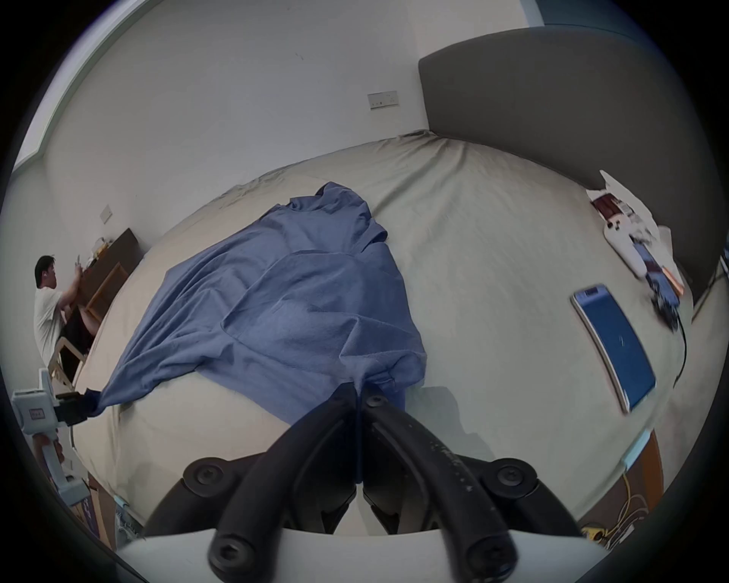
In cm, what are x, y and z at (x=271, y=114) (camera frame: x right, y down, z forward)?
(-51.9, -98.8, 85.5)

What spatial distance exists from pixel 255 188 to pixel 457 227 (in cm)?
97.9

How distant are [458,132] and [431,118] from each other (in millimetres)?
274

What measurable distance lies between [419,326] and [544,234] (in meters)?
0.268

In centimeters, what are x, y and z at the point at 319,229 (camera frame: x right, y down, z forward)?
(-7.4, -10.2, 34.0)

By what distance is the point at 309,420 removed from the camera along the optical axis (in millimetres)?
70

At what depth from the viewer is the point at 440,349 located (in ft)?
0.607

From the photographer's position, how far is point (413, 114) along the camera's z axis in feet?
3.276

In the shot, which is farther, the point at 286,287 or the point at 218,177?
the point at 218,177

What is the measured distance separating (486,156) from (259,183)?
103.3 centimetres

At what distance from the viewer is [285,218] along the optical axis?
394 mm

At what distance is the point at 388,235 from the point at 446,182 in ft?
0.803

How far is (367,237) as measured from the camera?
0.300 meters

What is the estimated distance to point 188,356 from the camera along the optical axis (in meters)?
0.206

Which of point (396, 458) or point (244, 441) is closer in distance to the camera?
point (396, 458)

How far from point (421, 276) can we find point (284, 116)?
126.0 centimetres

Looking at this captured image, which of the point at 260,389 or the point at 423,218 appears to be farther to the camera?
the point at 423,218

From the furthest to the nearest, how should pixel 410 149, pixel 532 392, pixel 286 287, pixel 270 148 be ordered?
pixel 270 148, pixel 410 149, pixel 286 287, pixel 532 392

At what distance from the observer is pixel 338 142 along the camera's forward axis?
3.483ft

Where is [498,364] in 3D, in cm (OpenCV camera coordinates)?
(11.8, 6.5, 16.0)

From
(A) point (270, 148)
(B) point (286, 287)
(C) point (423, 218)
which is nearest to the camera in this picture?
(B) point (286, 287)

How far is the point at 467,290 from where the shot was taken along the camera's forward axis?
22.2 centimetres

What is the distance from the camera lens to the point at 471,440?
12.6cm
